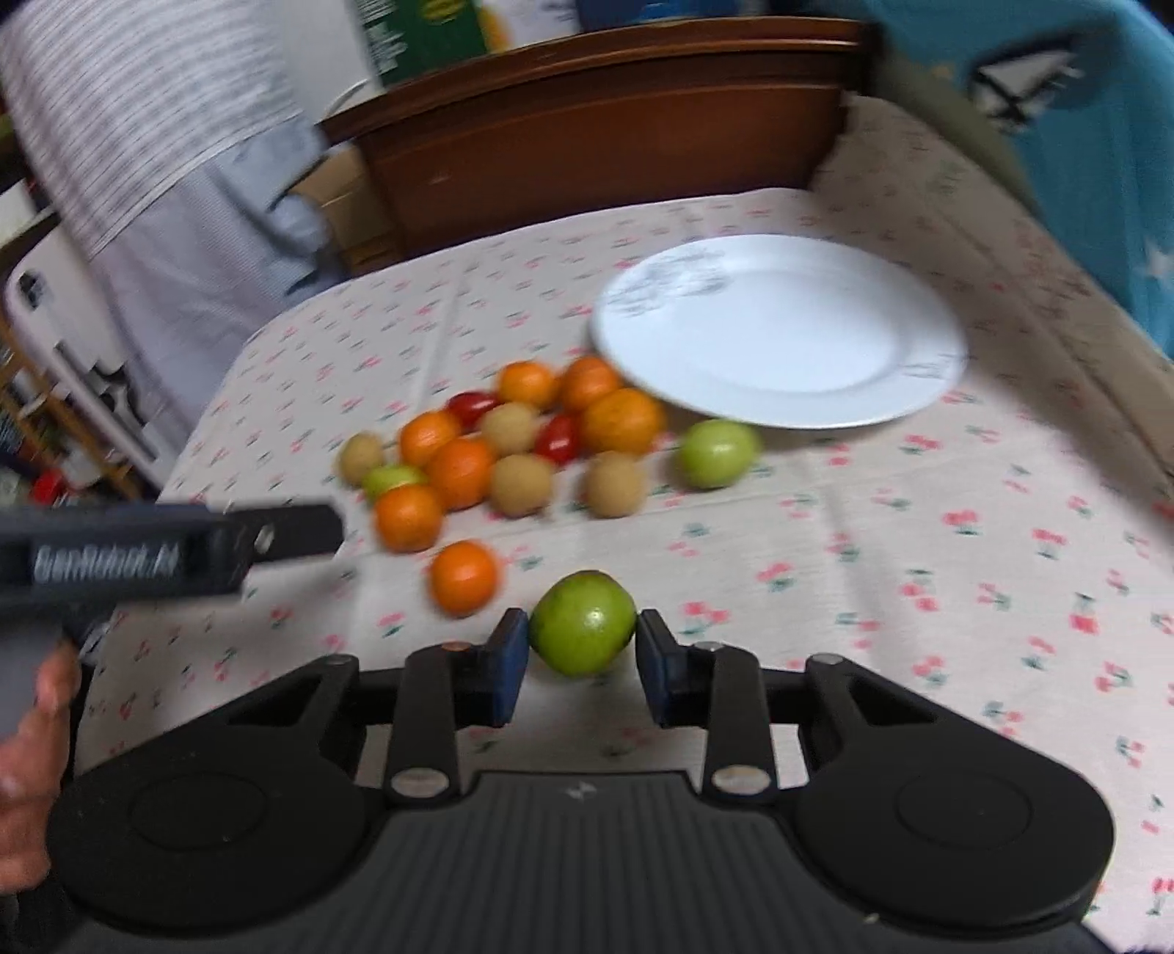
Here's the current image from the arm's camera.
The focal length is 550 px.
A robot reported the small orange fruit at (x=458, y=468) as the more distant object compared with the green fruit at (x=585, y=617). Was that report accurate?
yes
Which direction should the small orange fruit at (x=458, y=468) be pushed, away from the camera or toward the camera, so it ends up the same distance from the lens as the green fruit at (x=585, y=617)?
toward the camera
